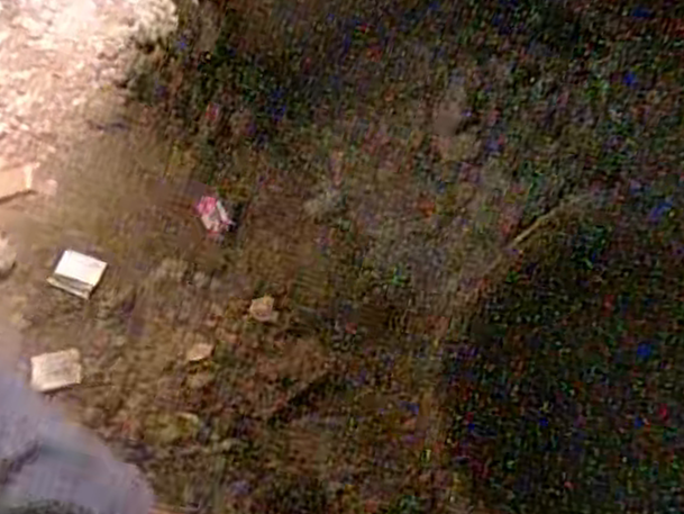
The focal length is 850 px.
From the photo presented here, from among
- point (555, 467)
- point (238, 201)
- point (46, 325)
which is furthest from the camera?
point (238, 201)

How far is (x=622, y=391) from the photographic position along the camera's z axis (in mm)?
695

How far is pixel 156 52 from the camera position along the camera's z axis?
92.7cm

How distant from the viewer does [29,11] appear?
3.232ft

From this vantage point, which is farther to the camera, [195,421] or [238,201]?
[238,201]

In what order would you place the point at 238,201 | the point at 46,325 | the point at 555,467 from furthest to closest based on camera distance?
the point at 238,201
the point at 46,325
the point at 555,467

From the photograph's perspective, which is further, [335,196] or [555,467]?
[335,196]

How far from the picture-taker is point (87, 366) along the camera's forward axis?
2.446 ft

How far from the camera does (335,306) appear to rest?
31.31 inches

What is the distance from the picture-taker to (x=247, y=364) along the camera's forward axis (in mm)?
762

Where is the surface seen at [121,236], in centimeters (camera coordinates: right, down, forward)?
(-21.4, -2.0, 82.2)

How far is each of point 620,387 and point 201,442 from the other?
0.35 m

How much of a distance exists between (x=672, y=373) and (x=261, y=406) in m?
0.34

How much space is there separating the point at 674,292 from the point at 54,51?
27.56 inches

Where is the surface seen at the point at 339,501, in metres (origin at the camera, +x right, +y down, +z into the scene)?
(-0.002, 0.199, 0.701)

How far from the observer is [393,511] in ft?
2.28

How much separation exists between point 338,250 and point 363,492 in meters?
0.23

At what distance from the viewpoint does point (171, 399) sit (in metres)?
0.74

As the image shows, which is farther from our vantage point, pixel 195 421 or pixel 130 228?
pixel 130 228

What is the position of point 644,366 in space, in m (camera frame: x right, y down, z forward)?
(0.243, 0.087, 0.694)

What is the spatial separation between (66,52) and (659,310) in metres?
0.68

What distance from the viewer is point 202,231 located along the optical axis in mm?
835

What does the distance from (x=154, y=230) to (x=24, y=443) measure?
447mm
